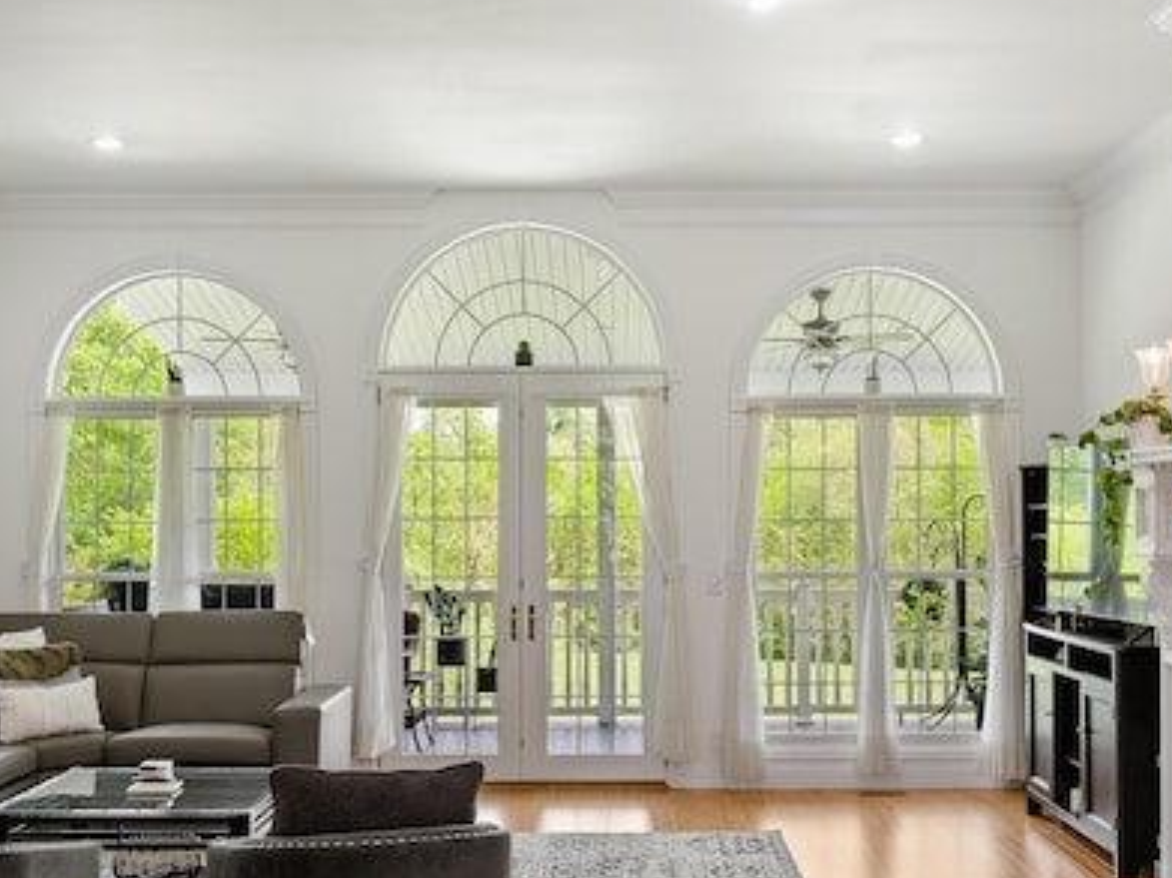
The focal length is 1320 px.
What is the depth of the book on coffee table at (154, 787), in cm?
478.5
